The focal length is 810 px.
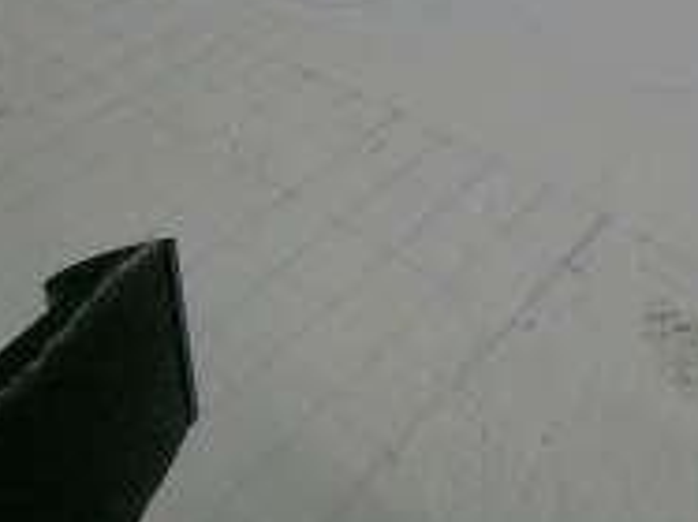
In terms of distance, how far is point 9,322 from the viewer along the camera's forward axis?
215mm

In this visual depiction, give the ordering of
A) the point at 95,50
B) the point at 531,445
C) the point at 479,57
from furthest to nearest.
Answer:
the point at 95,50
the point at 479,57
the point at 531,445

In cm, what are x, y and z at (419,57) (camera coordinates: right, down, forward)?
(2.6, -7.2, 28.3)

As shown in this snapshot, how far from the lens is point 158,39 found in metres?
0.306

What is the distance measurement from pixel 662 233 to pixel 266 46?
0.158 meters

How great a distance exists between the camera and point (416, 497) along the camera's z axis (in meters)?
0.168

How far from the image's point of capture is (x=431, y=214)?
0.227m

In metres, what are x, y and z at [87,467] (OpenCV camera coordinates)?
(-0.023, 0.018, 0.077)

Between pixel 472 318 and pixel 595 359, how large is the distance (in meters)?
0.032

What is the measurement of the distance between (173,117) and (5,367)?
8.26 inches

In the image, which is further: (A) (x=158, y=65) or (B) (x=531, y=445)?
(A) (x=158, y=65)

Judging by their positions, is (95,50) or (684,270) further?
(95,50)

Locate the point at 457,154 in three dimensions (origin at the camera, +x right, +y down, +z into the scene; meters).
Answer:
(0.033, -0.032, 0.244)

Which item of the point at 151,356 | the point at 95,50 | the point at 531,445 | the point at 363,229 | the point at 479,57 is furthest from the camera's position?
the point at 95,50

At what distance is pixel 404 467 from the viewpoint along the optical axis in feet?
0.569

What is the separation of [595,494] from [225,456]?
0.079 meters

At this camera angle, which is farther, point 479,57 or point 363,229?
point 479,57

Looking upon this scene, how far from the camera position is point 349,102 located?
26.8 cm

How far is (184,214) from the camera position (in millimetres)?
237

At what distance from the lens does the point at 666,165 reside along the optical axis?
0.232 metres

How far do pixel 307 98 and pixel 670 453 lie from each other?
16.3 centimetres

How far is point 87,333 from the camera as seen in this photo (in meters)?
0.077

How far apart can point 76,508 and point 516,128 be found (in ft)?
0.661
